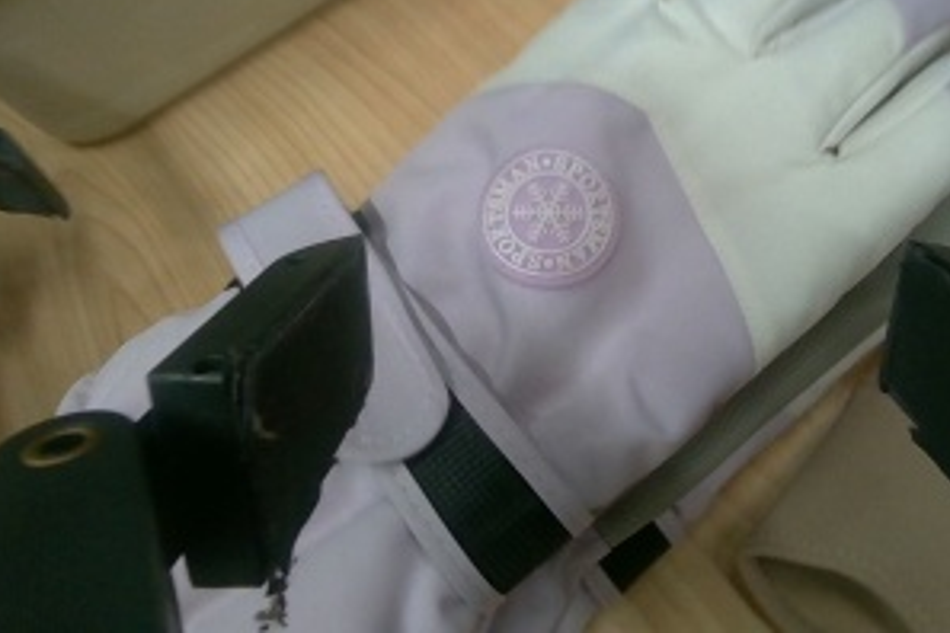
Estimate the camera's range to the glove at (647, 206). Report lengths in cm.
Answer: Roughly 14.3 cm
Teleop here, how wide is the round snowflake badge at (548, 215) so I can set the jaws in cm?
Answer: Roughly 2.7 cm
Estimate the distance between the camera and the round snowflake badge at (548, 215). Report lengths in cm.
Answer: Roughly 14.1 cm
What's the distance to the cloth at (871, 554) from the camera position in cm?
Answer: Roughly 15.6 cm
